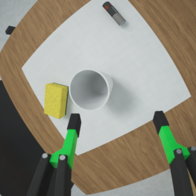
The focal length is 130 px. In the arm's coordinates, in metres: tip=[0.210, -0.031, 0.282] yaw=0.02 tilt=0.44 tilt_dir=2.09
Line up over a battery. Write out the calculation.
Battery: pixel (114, 13)
Spot straight below the gripper: (129, 88)
Offset right in the picture ≈ -0.030 m
Offset up in the picture ≈ 0.182 m
Picture right, in the arm's axes = (cos(yaw), sin(yaw)) = (cos(0.02), sin(0.02)) = (1.000, 0.020)
Picture up, in the arm's axes = (-sin(yaw), cos(yaw)) = (-0.020, 1.000)
Move = offset right · picture right + offset up · picture up = -0.030 · (1.000, 0.020) + 0.182 · (-0.020, 1.000) = (-0.034, 0.181) m
Target = tip + move = (0.210, -0.031) + (-0.034, 0.181) = (0.176, 0.150) m
Distance to move = √((-0.034)² + 0.181²) = 0.184 m
Lined up before moving (within 0.02 m)? 0.184 ≥ 0.02, so no
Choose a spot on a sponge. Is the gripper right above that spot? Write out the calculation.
Sponge: pixel (56, 100)
Spot straight below the gripper: (129, 88)
Offset right in the picture ≈ -0.186 m
Offset up in the picture ≈ -0.026 m
Picture right, in the arm's axes = (cos(yaw), sin(yaw)) = (cos(0.02), sin(0.02)) = (1.000, 0.020)
Picture up, in the arm's axes = (-sin(yaw), cos(yaw)) = (-0.020, 1.000)
Move = offset right · picture right + offset up · picture up = -0.186 · (1.000, 0.020) + (-0.026) · (-0.020, 1.000) = (-0.185, -0.030) m
Target = tip + move = (0.210, -0.031) + (-0.185, -0.030) = (0.025, -0.061) m
Distance to move = √((-0.185)² + (-0.030)²) = 0.187 m
Lined up (within 0.02 m)? 0.187 ≥ 0.02, so no
